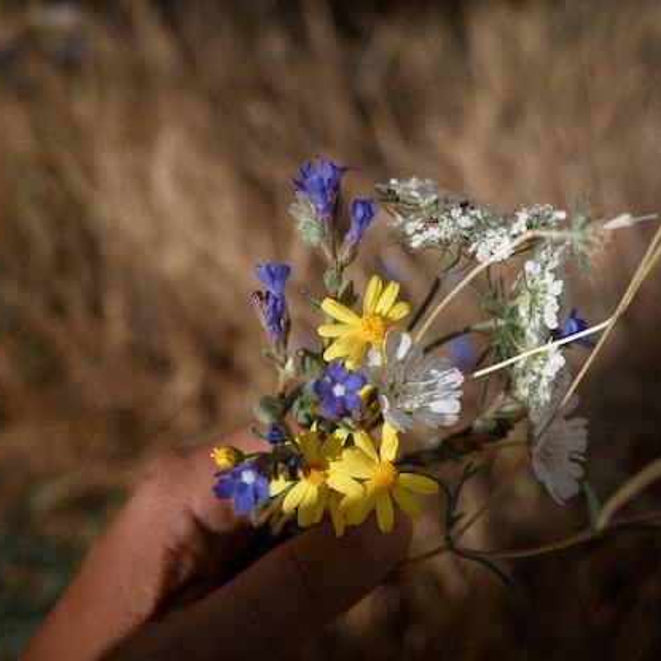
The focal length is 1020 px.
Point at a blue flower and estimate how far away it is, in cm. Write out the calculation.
Location: (273, 295)
Endpoints: (273, 262), (274, 338)
Size in the image = sqrt((274 - 273)^2 + (338 - 262)^2) = 76 px
Actual size ≈ 1.8 cm
Distance = focal length * actual size / size in the image = 1020 * 1.8 / 76 = 24.2 cm
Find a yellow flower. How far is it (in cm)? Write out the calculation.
Location: (381, 481)
Endpoints: (359, 430), (394, 524)
Size in the image = sqrt((394 - 359)^2 + (524 - 430)^2) = 100 px
Actual size ≈ 2.2 cm
Distance = focal length * actual size / size in the image = 1020 * 2.2 / 100 = 22.4 cm
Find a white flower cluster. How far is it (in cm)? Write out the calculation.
Location: (462, 220)
Endpoints: (395, 211), (556, 228)
Size in the image = sqrt((556 - 395)^2 + (228 - 211)^2) = 162 px
Actual size ≈ 3.5 cm
Distance = focal length * actual size / size in the image = 1020 * 3.5 / 162 = 22.0 cm
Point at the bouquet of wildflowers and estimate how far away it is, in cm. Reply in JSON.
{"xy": [395, 352], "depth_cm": 22.6}
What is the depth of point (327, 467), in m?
0.225
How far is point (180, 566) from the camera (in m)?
0.297
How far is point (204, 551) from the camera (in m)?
0.304
